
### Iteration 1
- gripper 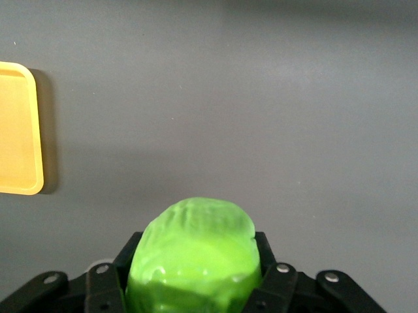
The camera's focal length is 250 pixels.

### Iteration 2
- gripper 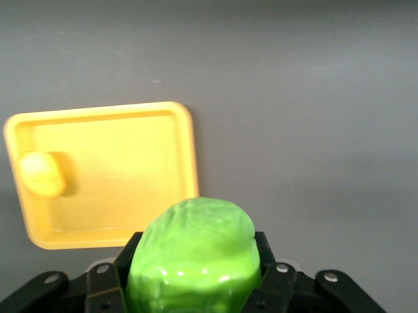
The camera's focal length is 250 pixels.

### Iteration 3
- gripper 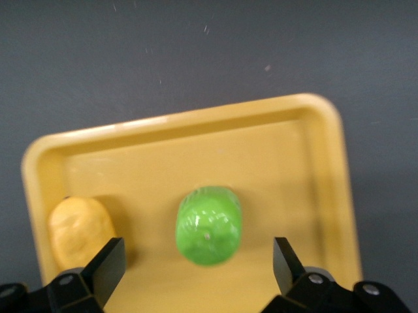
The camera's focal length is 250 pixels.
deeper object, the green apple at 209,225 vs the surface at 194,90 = the surface at 194,90
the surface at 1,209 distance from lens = 30.5 cm
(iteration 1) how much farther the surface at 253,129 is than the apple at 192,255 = 38.5 cm
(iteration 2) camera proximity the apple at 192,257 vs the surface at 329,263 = the apple at 192,257
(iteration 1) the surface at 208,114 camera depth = 50.0 cm
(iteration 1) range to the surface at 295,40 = 46.1 cm
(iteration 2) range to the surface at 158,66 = 44.1 cm
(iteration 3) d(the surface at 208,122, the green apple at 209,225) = 11.5 cm
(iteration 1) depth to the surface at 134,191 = 54.5 cm
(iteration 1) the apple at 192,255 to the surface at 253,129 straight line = 40.9 cm
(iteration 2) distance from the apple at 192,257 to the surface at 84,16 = 47.3 cm
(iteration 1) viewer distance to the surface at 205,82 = 48.5 cm
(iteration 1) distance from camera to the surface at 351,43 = 45.9 cm
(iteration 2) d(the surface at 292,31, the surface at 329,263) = 44.9 cm
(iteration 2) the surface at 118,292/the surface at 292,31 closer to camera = the surface at 118,292
